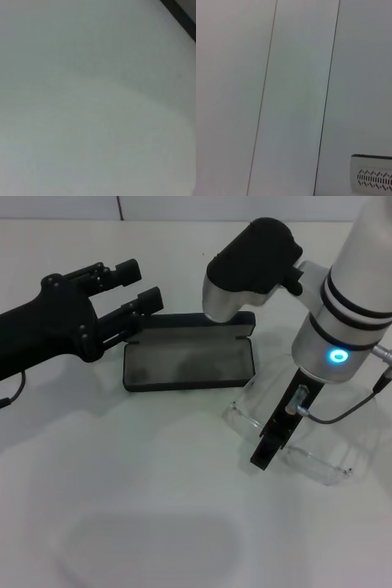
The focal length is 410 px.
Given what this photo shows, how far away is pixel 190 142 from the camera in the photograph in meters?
0.23

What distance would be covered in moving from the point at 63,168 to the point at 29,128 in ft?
0.10

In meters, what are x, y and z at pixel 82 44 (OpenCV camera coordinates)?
(-0.009, -0.031, 0.240)

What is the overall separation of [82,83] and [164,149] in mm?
60

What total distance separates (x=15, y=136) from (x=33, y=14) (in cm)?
7.4

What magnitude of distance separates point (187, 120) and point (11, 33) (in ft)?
0.38

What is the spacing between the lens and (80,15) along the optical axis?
0.801ft

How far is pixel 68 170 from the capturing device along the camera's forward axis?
0.745ft

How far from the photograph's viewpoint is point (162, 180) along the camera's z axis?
8.77 inches

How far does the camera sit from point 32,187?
227 millimetres

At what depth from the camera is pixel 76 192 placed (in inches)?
8.84

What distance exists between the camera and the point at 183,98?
230 millimetres

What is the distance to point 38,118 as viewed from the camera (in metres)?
0.23

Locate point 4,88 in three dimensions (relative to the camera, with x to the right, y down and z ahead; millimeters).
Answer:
(-55, -6, 240)

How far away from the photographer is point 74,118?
0.23 metres

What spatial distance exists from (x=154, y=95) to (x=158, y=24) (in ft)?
0.14

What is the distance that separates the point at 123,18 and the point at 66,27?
3.4cm

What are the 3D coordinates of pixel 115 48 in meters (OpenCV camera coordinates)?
(0.010, -0.029, 0.238)
